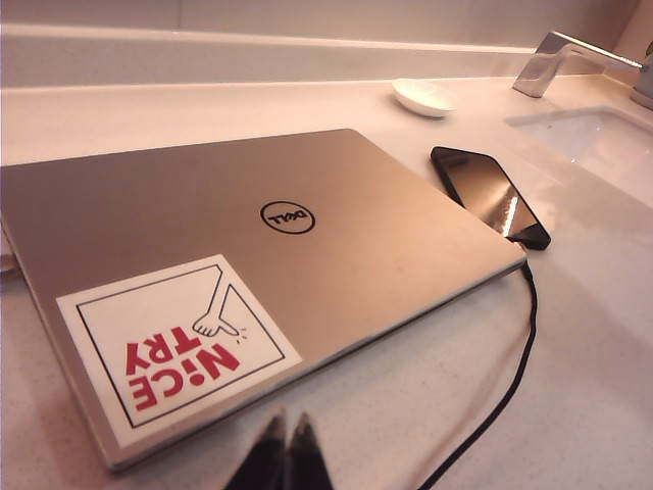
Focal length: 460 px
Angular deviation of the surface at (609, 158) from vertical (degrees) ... 90
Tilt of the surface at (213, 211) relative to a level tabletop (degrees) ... 0
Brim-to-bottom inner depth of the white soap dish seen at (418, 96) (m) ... 0.014
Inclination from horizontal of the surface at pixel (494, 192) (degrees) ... 0
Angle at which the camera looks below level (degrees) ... 37
